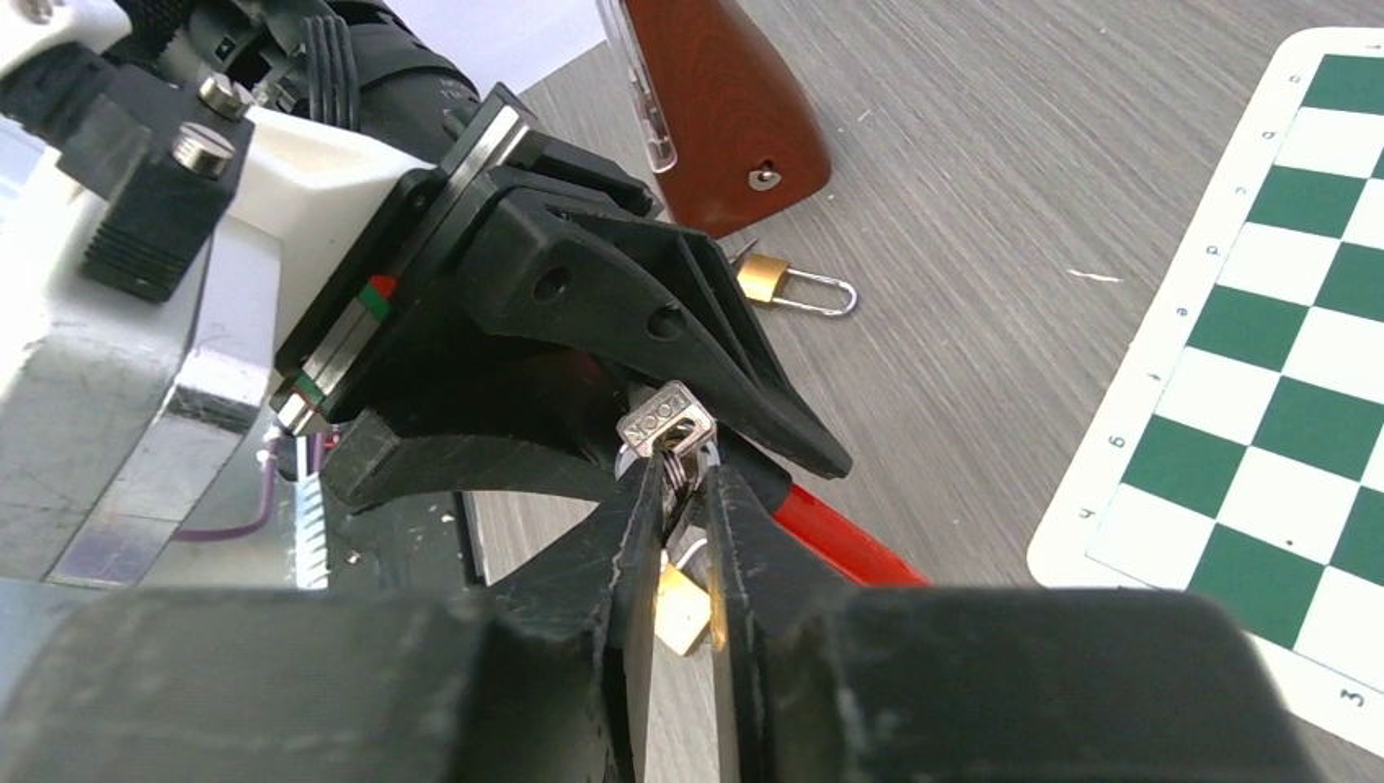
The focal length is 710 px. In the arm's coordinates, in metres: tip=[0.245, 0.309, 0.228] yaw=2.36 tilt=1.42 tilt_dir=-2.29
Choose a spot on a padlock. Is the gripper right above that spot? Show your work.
Padlock: at (766, 273)
Where the gripper would land: (854, 649)
Offset right in the picture ≈ -0.026 m
Offset up in the picture ≈ 0.214 m
Picture right, in the arm's axes = (cos(yaw), sin(yaw)) = (cos(2.36), sin(2.36)) = (-0.710, 0.704)
Picture up, in the arm's axes = (-sin(yaw), cos(yaw)) = (-0.704, -0.710)
Move = offset right * picture right + offset up * picture up = -0.026 * (-0.710, 0.704) + 0.214 * (-0.704, -0.710) = (-0.132, -0.170) m
New position = tip + move = (0.245, 0.309) + (-0.132, -0.170) = (0.113, 0.139) m
Distance to move = sqrt((-0.132)^2 + (-0.170)^2) = 0.215 m
Lined up (within 0.02 m)? 0.215 >= 0.02, so no
